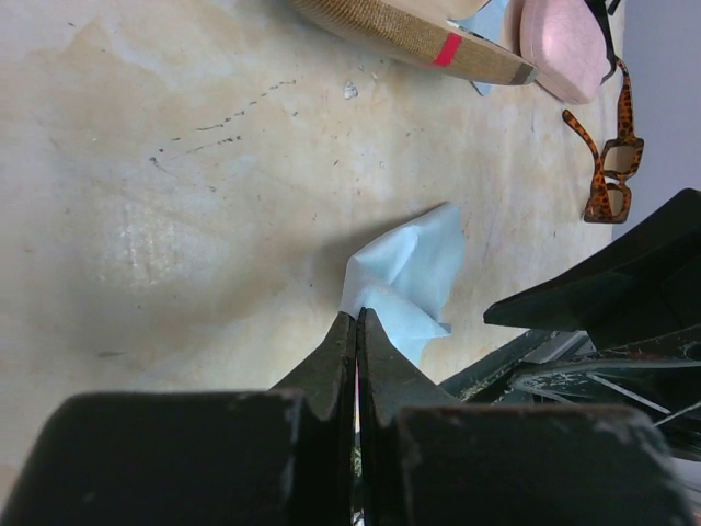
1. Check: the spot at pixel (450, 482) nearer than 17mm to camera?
nope
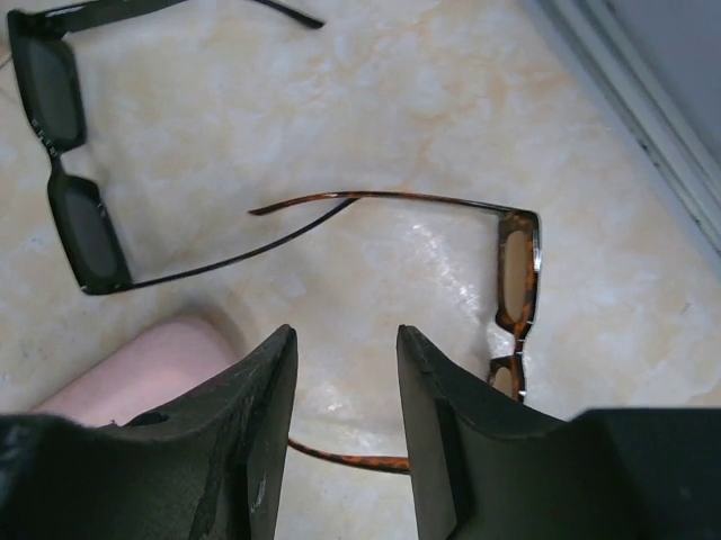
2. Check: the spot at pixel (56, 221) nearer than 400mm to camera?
yep
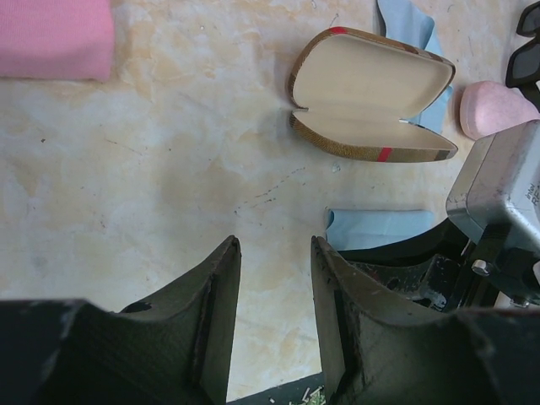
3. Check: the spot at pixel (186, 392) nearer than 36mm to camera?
nope
